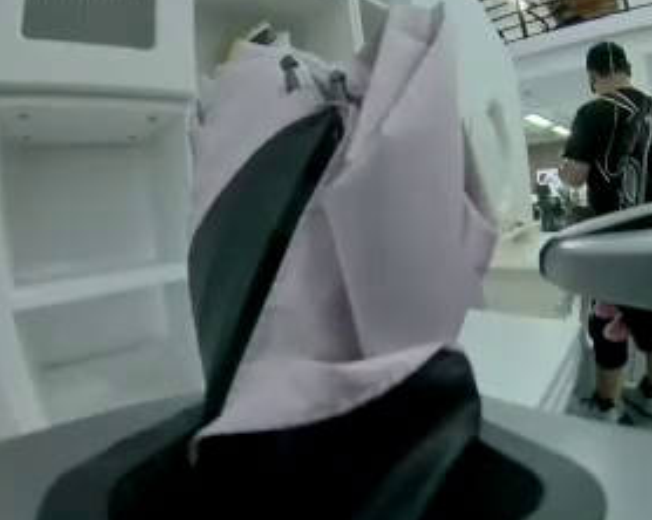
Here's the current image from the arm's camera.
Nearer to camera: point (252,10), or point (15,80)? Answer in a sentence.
The nearer one is point (15,80).
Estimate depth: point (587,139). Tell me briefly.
Depth: 1082 mm.
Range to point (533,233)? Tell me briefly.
Approximately 1831 mm.
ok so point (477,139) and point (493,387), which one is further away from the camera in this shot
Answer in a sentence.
Point (477,139), it's more distant.
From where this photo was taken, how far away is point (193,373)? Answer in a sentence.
Its depth is about 611 mm.
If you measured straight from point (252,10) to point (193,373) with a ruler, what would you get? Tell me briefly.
Estimated: 804 mm.
